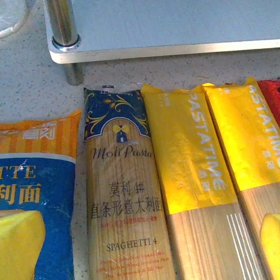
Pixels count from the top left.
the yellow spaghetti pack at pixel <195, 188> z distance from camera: 24cm
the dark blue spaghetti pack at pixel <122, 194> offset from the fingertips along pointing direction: 10cm
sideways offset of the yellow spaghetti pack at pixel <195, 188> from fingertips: Right by 5cm
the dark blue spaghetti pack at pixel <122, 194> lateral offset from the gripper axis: Left by 3cm
